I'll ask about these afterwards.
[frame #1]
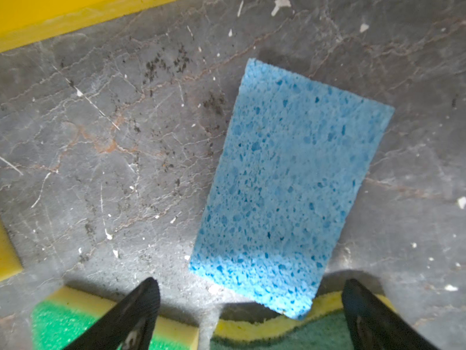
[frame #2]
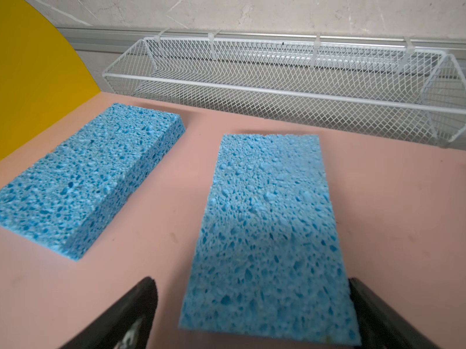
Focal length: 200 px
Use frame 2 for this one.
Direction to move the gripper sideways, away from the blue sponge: right.
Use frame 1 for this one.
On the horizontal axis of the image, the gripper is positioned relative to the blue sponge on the left.
